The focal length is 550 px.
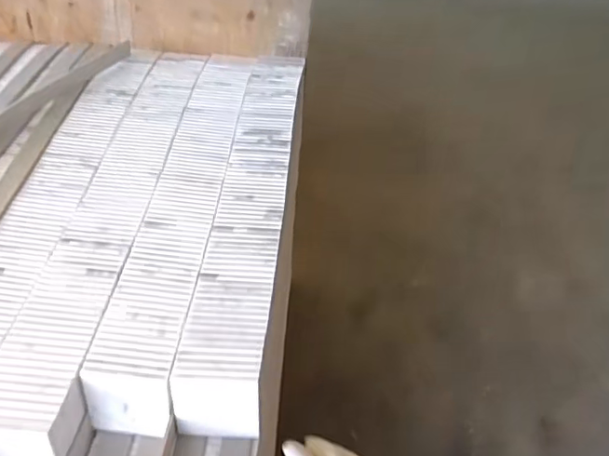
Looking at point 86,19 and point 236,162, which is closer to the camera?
point 236,162

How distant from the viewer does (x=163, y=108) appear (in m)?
1.035

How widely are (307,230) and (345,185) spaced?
25.6 centimetres

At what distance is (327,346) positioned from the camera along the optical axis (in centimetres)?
160.8

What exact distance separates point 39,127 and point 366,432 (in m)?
1.076

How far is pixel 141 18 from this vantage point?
3.866 ft

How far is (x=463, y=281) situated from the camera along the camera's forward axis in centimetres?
183.0

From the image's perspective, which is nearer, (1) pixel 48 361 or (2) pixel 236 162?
(1) pixel 48 361

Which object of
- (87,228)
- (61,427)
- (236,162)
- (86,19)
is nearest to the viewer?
(61,427)

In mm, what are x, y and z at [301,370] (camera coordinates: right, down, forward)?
(-9, 413, 1579)

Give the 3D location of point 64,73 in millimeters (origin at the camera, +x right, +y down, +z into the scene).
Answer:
(-490, -315, 1116)

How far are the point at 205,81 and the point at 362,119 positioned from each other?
1.310 meters

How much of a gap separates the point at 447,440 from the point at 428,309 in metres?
0.505

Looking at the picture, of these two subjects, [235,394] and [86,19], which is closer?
[235,394]

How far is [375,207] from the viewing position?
6.963 feet

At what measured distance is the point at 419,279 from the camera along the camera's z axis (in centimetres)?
193.2

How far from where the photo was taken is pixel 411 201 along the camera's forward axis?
2072 mm

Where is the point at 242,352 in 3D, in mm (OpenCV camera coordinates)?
(-74, 149, 654)

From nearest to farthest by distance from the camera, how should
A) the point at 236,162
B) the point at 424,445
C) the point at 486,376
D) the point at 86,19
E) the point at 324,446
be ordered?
the point at 324,446
the point at 236,162
the point at 86,19
the point at 424,445
the point at 486,376

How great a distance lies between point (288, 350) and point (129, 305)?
960 mm

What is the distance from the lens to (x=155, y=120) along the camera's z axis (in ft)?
3.304

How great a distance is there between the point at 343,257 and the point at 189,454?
1.454m

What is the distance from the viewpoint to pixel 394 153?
2208mm
